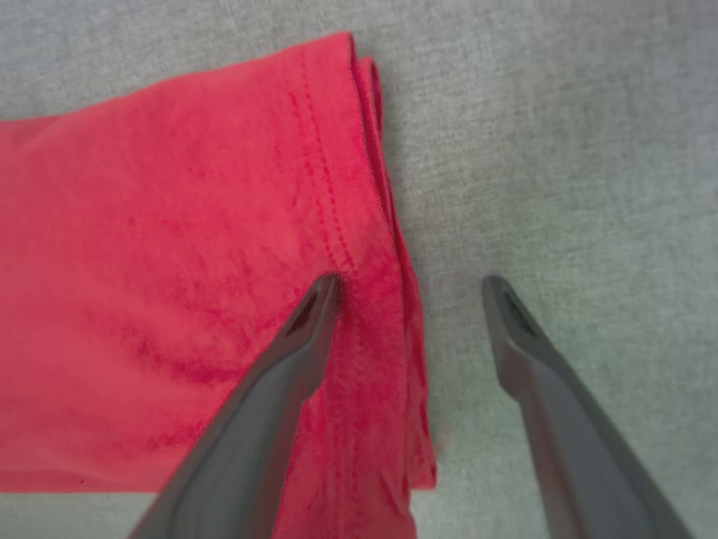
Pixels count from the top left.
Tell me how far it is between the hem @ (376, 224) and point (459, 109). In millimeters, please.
36 millimeters
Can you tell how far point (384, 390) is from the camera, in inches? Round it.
4 inches
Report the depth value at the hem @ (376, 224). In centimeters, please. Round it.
10 centimeters
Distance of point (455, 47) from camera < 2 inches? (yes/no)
No
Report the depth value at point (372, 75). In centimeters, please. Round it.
9 centimeters
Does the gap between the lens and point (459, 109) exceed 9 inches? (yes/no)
No
